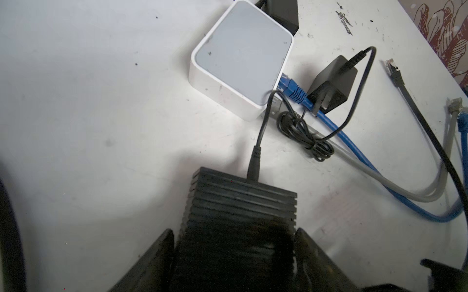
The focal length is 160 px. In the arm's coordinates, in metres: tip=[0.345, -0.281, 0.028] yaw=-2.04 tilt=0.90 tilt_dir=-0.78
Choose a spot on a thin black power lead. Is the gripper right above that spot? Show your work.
Thin black power lead: at (254, 162)
Spot straight below the gripper: (231, 237)
Offset right in the image: about 0.017 m
Offset up in the image: about 0.042 m
Image right, in the arm's axes = (cos(yaw), sin(yaw)) = (cos(-2.04), sin(-2.04)) = (-0.452, -0.892)
Image up, in the arm's axes = (-sin(yaw), cos(yaw)) = (0.892, -0.452)
Move = offset right * image right + offset up * image up = 0.017 * (-0.452, -0.892) + 0.042 * (0.892, -0.452) = (0.030, -0.034) m
New position = tip + move = (0.345, -0.281) + (0.030, -0.034) = (0.375, -0.315) m
Distance to move = sqrt(0.030^2 + (-0.034)^2) = 0.045 m
Lined up (within 0.02 m)? 0.045 >= 0.02, so no
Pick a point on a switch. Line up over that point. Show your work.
Switch: at (240, 210)
Spot straight below the gripper: (231, 237)
Offset right in the image: about 0.001 m
Offset up in the image: about 0.013 m
Image right, in the arm's axes = (cos(yaw), sin(yaw)) = (cos(-2.04), sin(-2.04)) = (-0.452, -0.892)
Image up, in the arm's axes = (-sin(yaw), cos(yaw)) = (0.892, -0.452)
Move = offset right * image right + offset up * image up = 0.001 * (-0.452, -0.892) + 0.013 * (0.892, -0.452) = (0.011, -0.007) m
New position = tip + move = (0.345, -0.281) + (0.011, -0.007) = (0.356, -0.288) m
Distance to move = sqrt(0.011^2 + (-0.007)^2) = 0.013 m
Lined up before the move (within 0.02 m)? 0.013 < 0.02, so yes
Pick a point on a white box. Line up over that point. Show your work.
White box: at (240, 58)
Spot straight below the gripper: (231, 237)
Offset right in the image: about 0.006 m
Offset up in the image: about 0.122 m
Image right, in the arm's axes = (cos(yaw), sin(yaw)) = (cos(-2.04), sin(-2.04)) = (-0.452, -0.892)
Image up, in the arm's axes = (-sin(yaw), cos(yaw)) = (0.892, -0.452)
Move = offset right * image right + offset up * image up = 0.006 * (-0.452, -0.892) + 0.122 * (0.892, -0.452) = (0.106, -0.060) m
New position = tip + move = (0.345, -0.281) + (0.106, -0.060) = (0.451, -0.341) m
Distance to move = sqrt(0.106^2 + (-0.060)^2) = 0.122 m
Lined up before the move (within 0.02 m)? 0.122 >= 0.02, so no
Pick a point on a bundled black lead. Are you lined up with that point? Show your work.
Bundled black lead: at (303, 134)
Spot straight below the gripper: (231, 237)
Offset right in the image: about 0.060 m
Offset up in the image: about 0.066 m
Image right, in the arm's axes = (cos(yaw), sin(yaw)) = (cos(-2.04), sin(-2.04)) = (-0.452, -0.892)
Image up, in the arm's axes = (-sin(yaw), cos(yaw)) = (0.892, -0.452)
Move = offset right * image right + offset up * image up = 0.060 * (-0.452, -0.892) + 0.066 * (0.892, -0.452) = (0.032, -0.083) m
New position = tip + move = (0.345, -0.281) + (0.032, -0.083) = (0.377, -0.364) m
Distance to move = sqrt(0.032^2 + (-0.083)^2) = 0.089 m
Lined up (within 0.02 m)? 0.089 >= 0.02, so no
